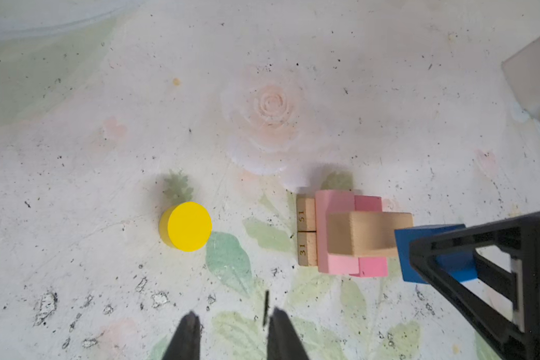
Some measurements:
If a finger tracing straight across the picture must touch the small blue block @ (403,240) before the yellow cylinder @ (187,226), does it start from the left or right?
right
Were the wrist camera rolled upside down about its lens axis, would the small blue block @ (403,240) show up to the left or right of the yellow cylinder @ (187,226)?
left
